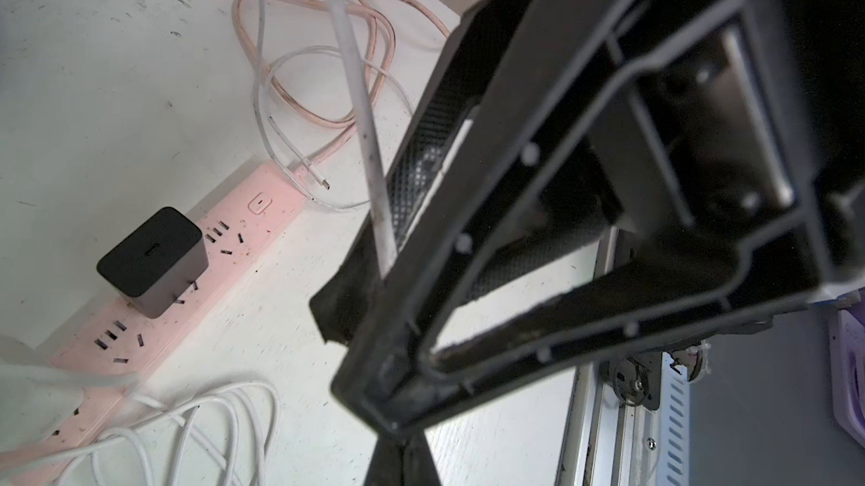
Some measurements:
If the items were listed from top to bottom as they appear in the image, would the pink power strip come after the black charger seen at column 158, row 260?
Yes.
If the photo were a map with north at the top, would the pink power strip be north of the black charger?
No.
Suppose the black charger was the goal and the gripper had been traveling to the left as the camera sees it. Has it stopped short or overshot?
Stopped short.
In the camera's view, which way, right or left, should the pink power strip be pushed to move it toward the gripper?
Right.
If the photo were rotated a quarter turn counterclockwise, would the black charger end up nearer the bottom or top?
Bottom.
